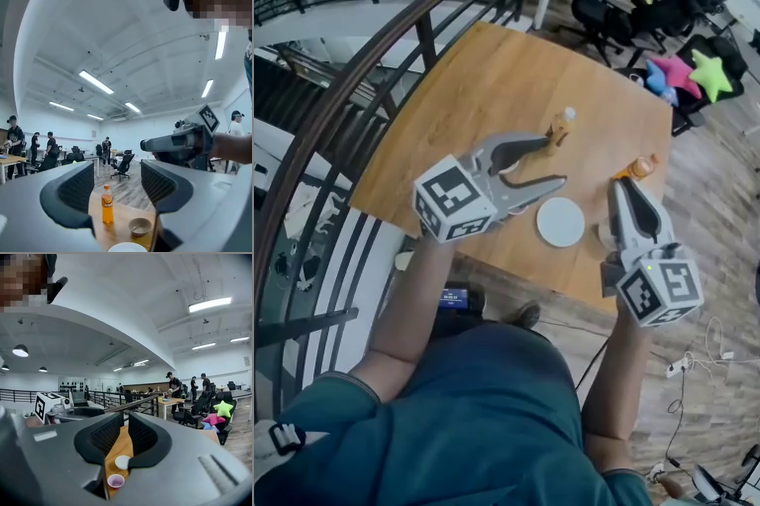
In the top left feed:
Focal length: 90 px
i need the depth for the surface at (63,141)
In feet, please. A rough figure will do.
16 ft

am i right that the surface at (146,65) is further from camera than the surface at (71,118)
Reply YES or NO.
NO

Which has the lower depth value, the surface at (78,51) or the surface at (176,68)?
the surface at (78,51)

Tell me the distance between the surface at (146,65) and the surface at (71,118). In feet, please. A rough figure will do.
18 ft

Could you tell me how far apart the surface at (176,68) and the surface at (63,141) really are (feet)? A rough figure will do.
23 ft

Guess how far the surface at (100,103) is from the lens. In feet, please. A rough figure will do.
17 ft

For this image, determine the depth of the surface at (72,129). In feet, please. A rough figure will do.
18 ft

